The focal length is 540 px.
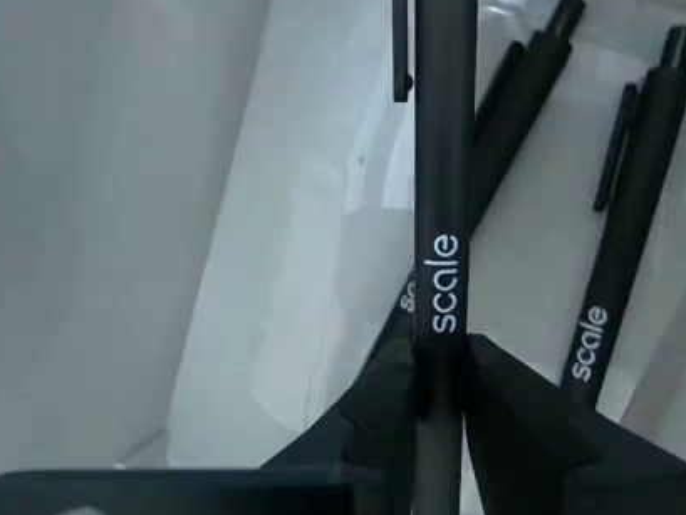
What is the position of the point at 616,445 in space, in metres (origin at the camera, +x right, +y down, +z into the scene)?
(0.032, 0.022, 0.060)

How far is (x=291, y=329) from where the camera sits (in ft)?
0.534

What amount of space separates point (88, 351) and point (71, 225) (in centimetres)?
3.4

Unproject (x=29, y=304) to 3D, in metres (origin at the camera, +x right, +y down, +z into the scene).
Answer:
(-0.066, 0.010, 0.120)

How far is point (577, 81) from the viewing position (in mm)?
128

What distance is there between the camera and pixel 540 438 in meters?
0.064

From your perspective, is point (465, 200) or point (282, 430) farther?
point (282, 430)

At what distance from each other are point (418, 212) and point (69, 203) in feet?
0.259

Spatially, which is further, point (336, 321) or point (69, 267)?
point (336, 321)

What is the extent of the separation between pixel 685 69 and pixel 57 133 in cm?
13.8

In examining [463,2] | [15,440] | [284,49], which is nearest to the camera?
[463,2]

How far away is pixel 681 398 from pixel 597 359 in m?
0.026

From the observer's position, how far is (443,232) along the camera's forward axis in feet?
0.294

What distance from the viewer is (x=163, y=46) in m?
0.138

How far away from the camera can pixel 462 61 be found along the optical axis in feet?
0.276

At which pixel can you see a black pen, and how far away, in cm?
[443,212], 8.9 cm

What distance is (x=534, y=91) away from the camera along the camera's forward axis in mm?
128

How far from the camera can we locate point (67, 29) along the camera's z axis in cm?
11.3
